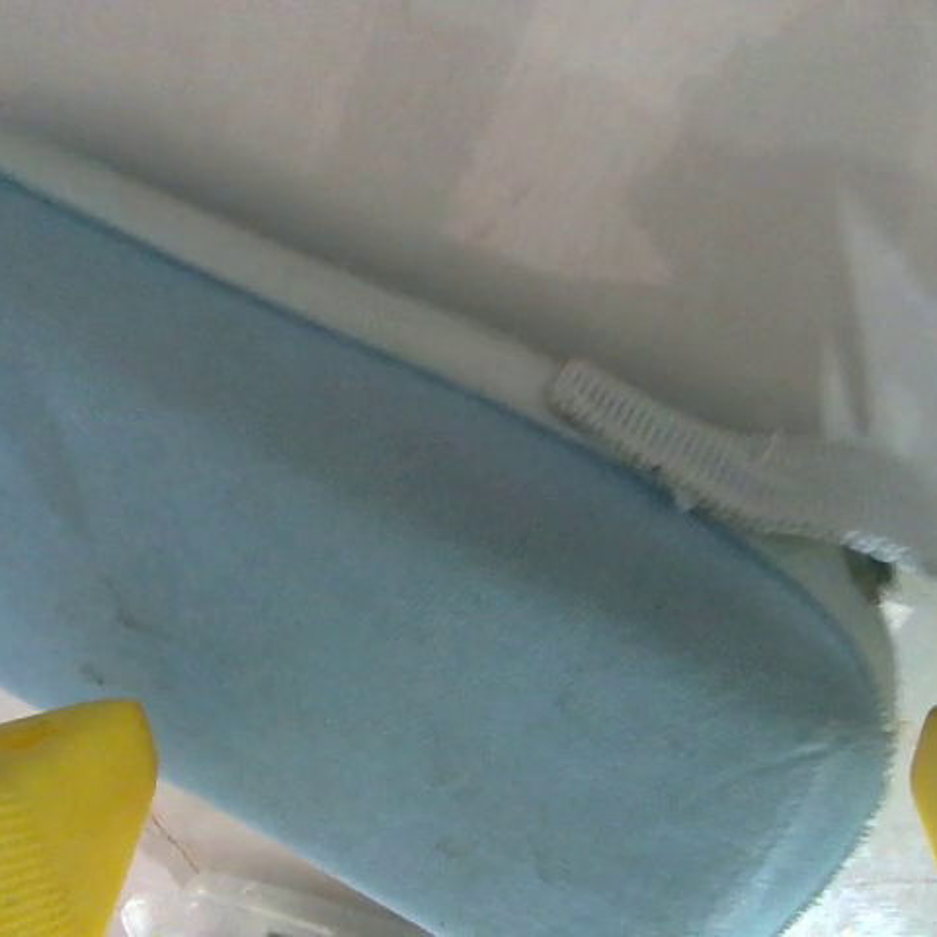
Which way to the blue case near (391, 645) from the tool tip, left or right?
Pretty sure it's left.
